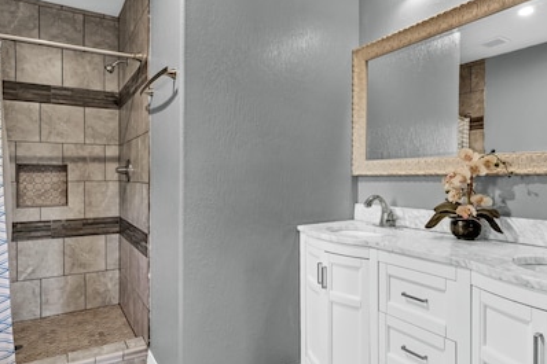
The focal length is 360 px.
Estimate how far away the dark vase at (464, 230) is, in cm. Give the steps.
Opposite edges: (450, 229), (482, 229)
Real size ≈ 13.5 cm
Apparent size = 482 − 450 = 32 px
Depth = focal length × real size / apparent size = 360 × 13.5 / 32 = 151.9 cm
